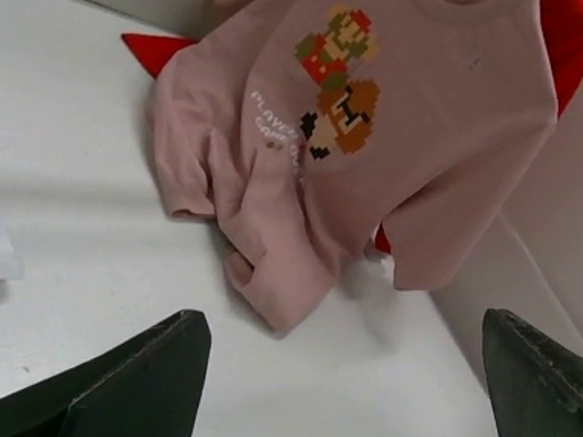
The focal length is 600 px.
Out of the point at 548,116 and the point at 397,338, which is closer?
the point at 548,116

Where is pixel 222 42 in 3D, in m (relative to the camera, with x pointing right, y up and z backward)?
(-0.084, 0.222, -0.784)

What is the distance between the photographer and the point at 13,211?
499mm

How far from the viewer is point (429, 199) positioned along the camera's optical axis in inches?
26.31

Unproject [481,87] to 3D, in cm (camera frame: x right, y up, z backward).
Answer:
(20.5, 14.2, -63.6)

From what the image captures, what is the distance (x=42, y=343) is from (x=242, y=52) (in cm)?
46.6

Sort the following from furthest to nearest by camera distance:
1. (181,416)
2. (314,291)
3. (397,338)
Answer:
(397,338)
(314,291)
(181,416)

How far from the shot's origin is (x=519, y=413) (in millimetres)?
106

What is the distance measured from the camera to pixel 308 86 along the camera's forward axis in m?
0.760

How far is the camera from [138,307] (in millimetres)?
517

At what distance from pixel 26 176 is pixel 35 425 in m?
0.491

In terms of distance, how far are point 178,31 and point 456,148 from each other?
46.6 centimetres

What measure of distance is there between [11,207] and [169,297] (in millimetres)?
143

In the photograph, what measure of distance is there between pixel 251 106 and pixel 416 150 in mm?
214

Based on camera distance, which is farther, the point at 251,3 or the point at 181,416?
the point at 251,3

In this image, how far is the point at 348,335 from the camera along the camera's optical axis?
67.7 centimetres

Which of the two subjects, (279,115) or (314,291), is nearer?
(314,291)

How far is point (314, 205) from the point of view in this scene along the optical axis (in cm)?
72.3

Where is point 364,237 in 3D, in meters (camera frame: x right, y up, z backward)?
(0.088, -0.023, -0.705)

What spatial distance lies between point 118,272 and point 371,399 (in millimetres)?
295

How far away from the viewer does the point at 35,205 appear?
0.516m

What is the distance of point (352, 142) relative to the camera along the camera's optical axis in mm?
708

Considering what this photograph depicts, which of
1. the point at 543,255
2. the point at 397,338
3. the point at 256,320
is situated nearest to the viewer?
the point at 256,320
